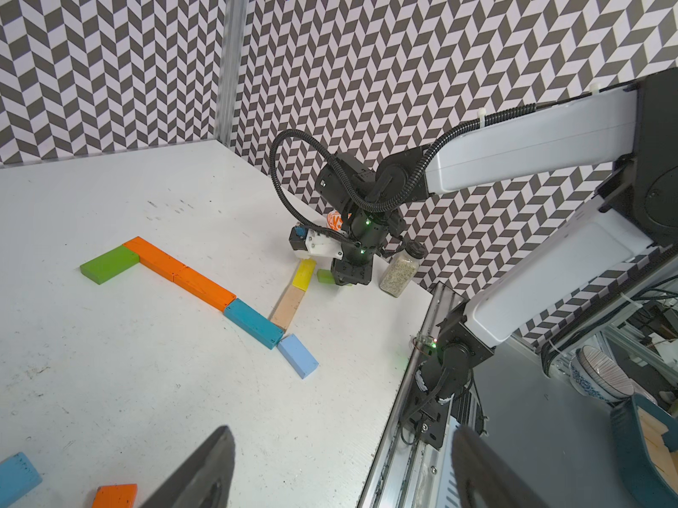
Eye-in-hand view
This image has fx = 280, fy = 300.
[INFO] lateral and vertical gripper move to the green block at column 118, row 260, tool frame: Left 30.2 cm, down 8.1 cm.
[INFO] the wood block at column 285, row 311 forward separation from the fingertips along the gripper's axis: 32.3 cm.
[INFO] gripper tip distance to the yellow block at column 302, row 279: 43.7 cm.
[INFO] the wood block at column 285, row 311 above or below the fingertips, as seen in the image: Above.
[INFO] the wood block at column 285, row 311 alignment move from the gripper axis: Left 7.3 cm, down 17.5 cm.
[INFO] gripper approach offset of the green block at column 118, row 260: 30.5 cm.
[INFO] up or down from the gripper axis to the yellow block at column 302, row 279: Down.
